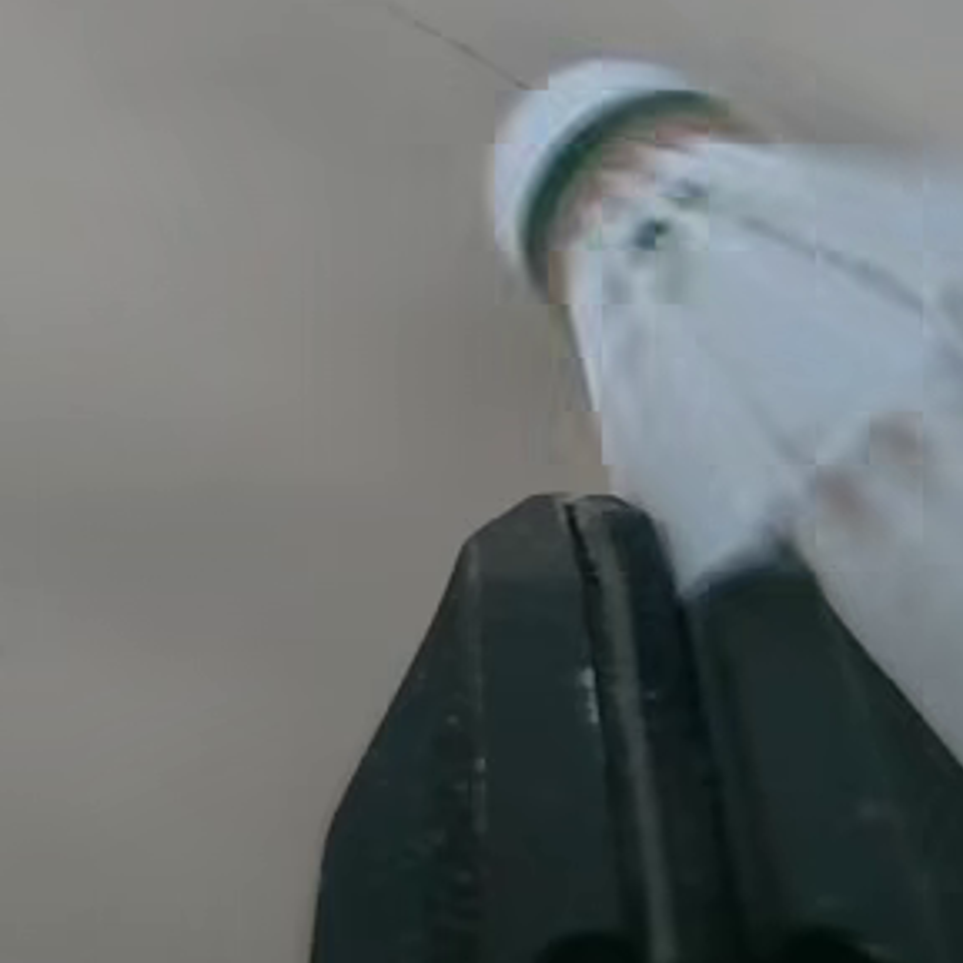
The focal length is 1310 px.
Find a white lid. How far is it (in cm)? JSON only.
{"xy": [543, 125], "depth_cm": 12.0}
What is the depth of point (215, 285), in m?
0.137
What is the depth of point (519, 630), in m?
0.069
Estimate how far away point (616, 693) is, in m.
0.066
